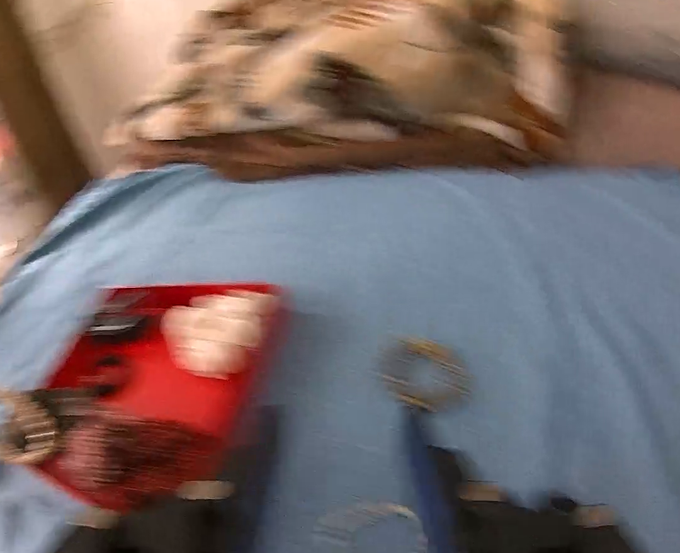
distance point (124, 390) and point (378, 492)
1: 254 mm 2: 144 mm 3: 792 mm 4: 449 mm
1: 254 mm
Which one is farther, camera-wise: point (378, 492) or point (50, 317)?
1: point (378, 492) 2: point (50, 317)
2: point (50, 317)
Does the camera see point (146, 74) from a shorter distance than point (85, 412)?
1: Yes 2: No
2: No
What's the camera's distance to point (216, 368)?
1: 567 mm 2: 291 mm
2: 291 mm
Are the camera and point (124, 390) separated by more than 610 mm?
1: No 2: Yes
1: No
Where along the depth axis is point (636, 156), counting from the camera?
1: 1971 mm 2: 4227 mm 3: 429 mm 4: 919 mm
3: 429 mm
